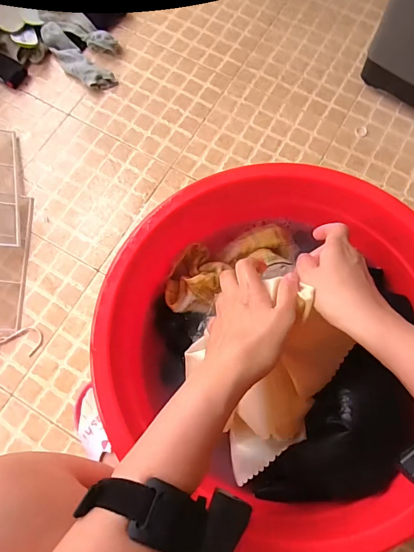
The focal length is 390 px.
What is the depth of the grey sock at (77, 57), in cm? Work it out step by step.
Endpoints: (42, 25), (111, 87)
Real span ≈ 23.9 cm
Span in the image = sqrt((111 - 42)^2 + (87 - 25)^2) = 93 px
Depth = focal length * real span / span in the image = 390 * 23.9 / 93 = 100.2 cm
